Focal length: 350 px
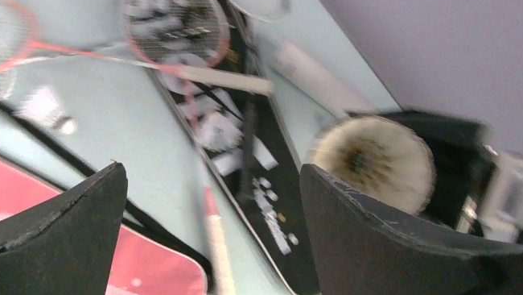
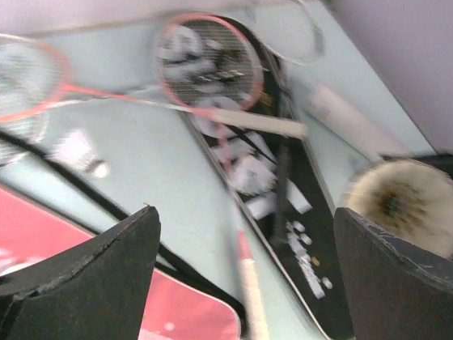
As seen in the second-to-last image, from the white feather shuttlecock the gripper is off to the left.
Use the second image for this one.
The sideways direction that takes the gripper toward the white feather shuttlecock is right.
